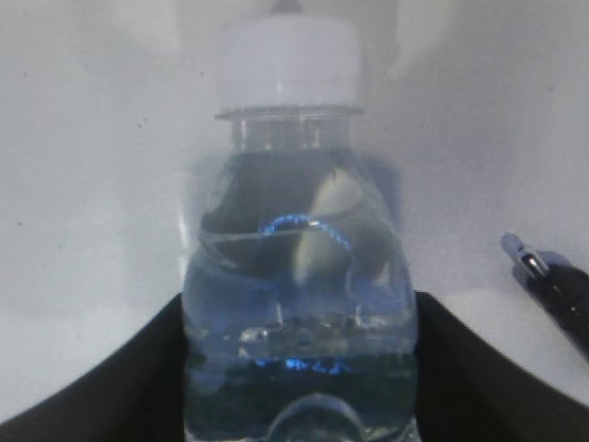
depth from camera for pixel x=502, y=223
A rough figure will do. 14 centimetres
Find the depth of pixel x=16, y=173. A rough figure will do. 13 centimetres
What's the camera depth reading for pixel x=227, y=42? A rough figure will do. 13 centimetres
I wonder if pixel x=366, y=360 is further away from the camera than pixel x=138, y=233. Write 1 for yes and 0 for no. 0
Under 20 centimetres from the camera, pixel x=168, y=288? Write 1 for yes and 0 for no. 1
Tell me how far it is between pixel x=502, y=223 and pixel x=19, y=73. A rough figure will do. 15 centimetres
